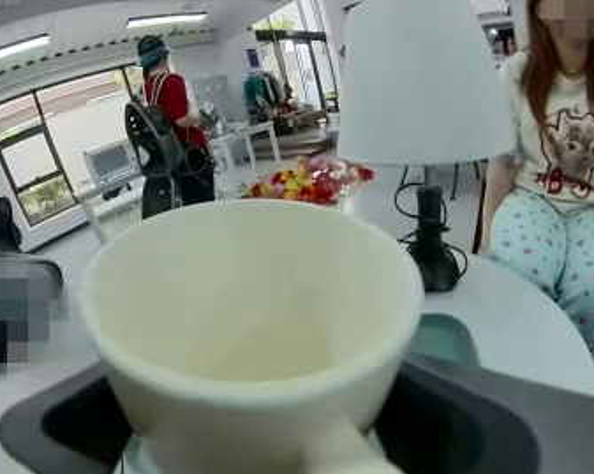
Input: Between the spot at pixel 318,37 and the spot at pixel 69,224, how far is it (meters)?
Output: approx. 5.81 metres
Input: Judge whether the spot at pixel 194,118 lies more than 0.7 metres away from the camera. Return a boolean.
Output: true
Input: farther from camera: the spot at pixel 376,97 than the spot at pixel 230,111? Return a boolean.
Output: false
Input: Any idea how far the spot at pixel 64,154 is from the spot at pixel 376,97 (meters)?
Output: approx. 5.07 metres
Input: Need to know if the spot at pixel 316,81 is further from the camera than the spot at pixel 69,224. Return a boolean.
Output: true
